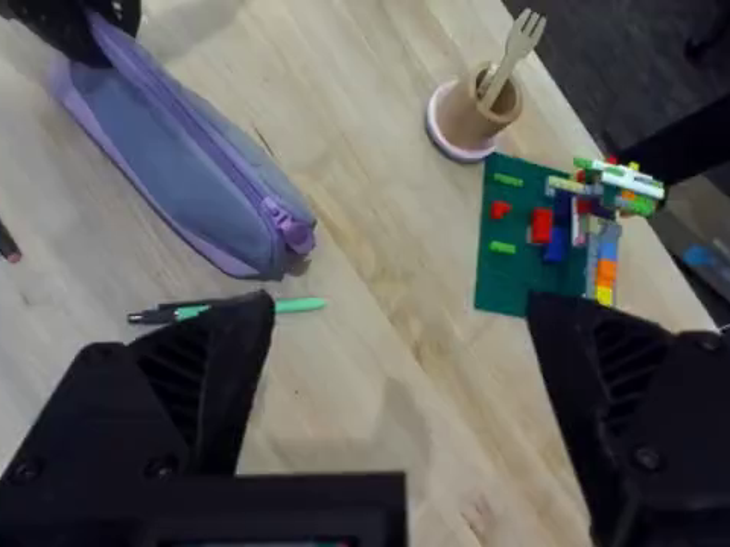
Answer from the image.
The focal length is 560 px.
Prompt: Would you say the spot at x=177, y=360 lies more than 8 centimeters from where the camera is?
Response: Yes

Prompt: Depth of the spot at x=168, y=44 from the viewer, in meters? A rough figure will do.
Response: 0.47 meters

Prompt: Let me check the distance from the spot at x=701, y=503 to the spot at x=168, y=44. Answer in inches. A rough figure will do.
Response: 19 inches

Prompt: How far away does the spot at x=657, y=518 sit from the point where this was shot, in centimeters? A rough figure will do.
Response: 10 centimeters

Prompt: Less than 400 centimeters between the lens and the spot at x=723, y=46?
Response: Yes

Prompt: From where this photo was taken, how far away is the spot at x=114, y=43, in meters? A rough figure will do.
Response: 0.36 meters

